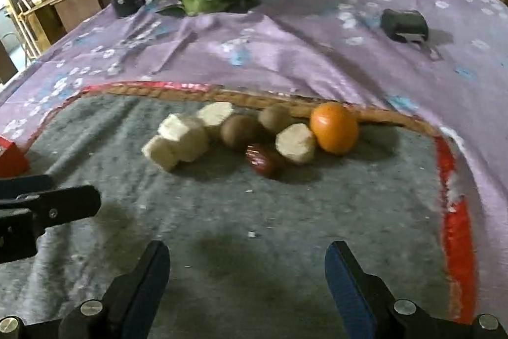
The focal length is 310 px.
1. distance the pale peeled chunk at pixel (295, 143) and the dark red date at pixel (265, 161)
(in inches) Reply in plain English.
Straight line: 0.9 inches.
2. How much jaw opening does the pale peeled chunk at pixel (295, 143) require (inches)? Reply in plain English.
I'd put it at 1.0 inches.
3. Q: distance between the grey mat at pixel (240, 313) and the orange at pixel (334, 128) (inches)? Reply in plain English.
Looks like 4.6 inches.
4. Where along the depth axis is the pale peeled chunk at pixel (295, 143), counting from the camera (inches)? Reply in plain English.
That's 7.5 inches.
